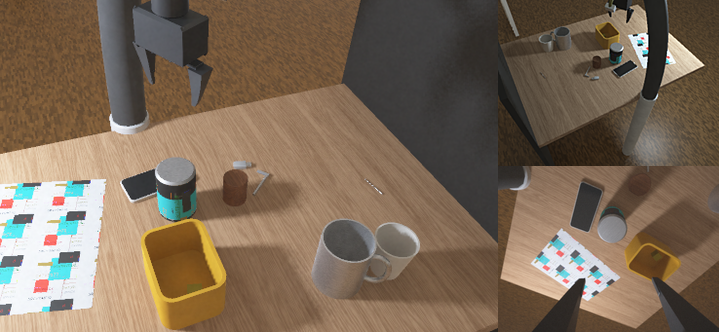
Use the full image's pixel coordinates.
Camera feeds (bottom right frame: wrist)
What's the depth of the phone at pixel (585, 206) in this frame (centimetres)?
Approx. 37.7 cm.
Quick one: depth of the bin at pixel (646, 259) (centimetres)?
Approx. 46.8 cm.
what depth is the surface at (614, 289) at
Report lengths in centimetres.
Approx. 55.1 cm.
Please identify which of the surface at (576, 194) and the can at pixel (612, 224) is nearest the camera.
The can at pixel (612, 224).
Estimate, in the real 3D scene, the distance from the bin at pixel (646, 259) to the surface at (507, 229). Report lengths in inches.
Approx. 59.9 in.
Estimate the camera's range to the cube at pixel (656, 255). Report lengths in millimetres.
Approx. 431 mm.
